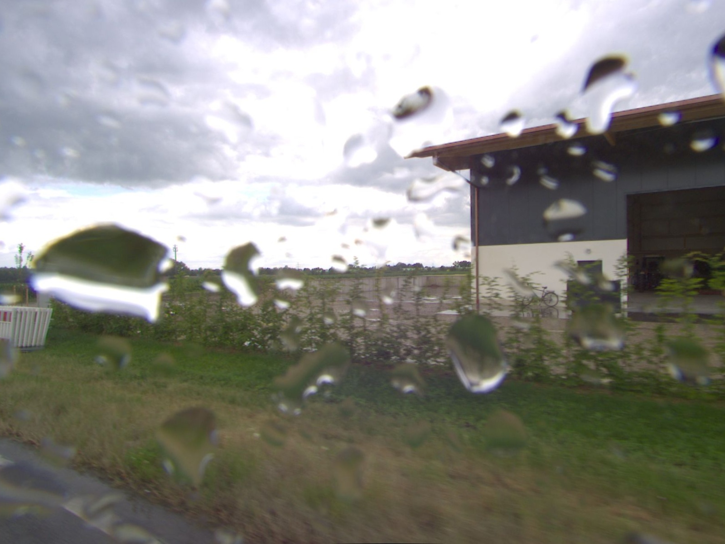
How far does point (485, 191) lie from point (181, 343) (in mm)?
17417

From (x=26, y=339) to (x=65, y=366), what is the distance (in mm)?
4810

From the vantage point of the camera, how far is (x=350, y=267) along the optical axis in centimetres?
868

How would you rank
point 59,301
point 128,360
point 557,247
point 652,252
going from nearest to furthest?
1. point 128,360
2. point 59,301
3. point 557,247
4. point 652,252

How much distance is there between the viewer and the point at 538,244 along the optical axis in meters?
21.9

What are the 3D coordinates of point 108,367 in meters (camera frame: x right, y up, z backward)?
(-4.81, -1.76, -8.69)

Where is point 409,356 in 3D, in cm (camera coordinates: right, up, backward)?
(85, -144, -789)

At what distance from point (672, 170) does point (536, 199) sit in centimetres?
578

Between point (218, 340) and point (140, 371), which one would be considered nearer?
point (140, 371)

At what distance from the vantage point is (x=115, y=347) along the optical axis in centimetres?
1191

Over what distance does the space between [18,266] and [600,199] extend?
96.8 feet

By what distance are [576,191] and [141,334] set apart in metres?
19.1

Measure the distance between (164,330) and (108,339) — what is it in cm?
187

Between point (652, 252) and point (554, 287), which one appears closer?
point (554, 287)

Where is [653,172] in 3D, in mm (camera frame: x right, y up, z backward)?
(12907, 4254, -19141)

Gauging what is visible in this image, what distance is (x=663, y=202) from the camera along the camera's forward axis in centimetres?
3683

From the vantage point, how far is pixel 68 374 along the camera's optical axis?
815 centimetres

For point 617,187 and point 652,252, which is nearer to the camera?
point 617,187

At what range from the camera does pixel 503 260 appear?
2301cm

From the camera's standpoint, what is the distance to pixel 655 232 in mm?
37132

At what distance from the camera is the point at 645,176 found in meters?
19.3

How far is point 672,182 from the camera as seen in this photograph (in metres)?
18.7

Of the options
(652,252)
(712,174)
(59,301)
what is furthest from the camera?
(652,252)
